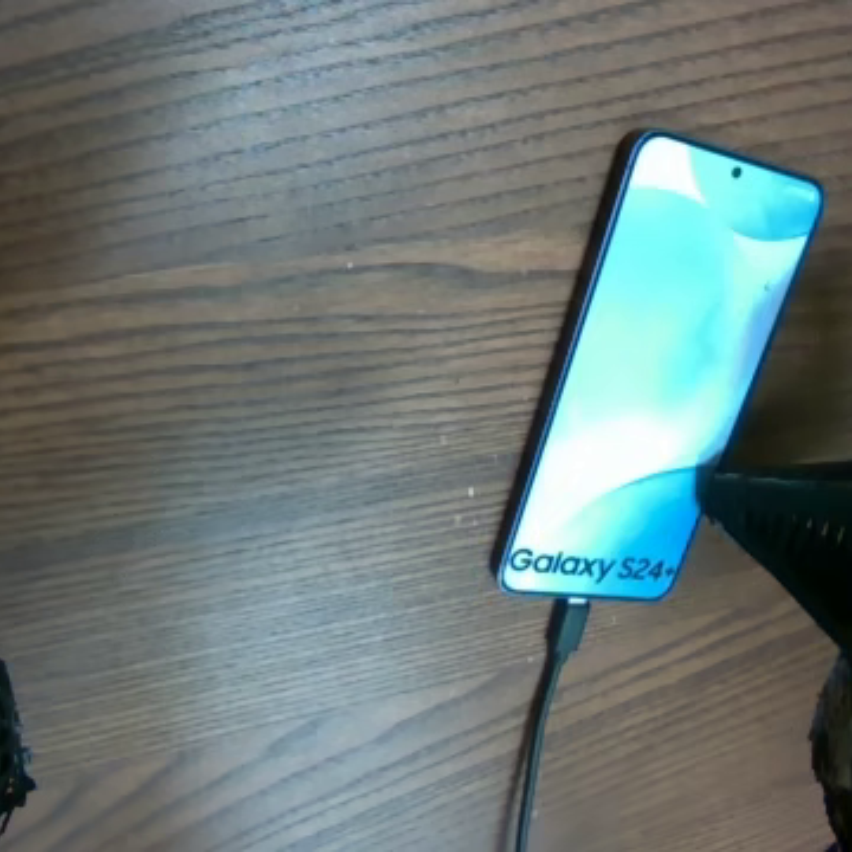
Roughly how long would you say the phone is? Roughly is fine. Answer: 0.15 m
